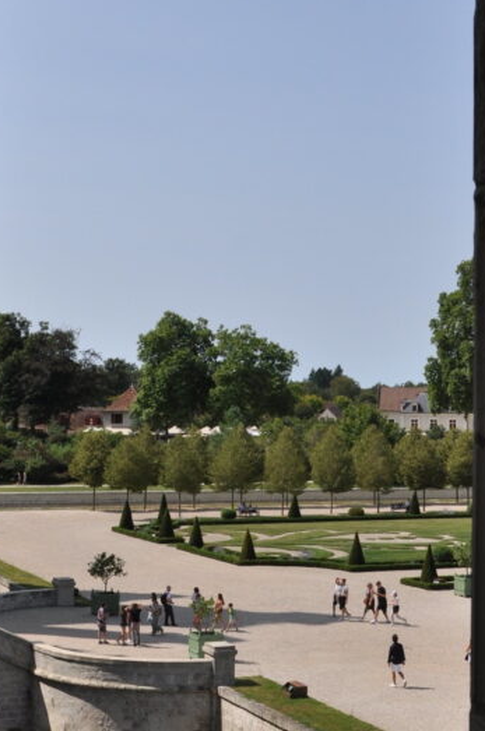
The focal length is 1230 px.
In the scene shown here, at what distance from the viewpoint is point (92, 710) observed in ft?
79.7

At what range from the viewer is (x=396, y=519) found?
50492 millimetres

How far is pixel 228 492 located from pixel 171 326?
1569 centimetres

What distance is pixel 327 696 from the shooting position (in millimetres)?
22116

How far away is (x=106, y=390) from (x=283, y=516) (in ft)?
90.6

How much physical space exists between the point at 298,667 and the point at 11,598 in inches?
336

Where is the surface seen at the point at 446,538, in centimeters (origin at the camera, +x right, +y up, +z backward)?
(705, -598, -4251)

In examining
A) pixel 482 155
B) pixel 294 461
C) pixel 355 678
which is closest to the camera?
pixel 482 155

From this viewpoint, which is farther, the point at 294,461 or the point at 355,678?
the point at 294,461

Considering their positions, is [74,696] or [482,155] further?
[74,696]

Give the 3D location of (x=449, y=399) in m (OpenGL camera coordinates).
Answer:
(9.40, -1.52, -55.77)

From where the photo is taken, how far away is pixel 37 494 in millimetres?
53657

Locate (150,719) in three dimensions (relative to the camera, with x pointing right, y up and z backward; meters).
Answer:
(-1.77, -6.78, -23.76)

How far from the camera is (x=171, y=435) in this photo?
76217mm

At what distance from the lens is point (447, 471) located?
166 ft

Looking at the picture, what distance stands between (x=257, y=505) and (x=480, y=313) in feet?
175

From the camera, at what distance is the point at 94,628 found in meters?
28.0

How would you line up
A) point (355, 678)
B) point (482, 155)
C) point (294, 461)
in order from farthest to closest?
point (294, 461), point (355, 678), point (482, 155)

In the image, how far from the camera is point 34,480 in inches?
2385

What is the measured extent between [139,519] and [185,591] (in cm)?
1791

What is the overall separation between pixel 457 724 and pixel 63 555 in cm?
2035

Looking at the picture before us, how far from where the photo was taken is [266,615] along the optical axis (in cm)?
2910
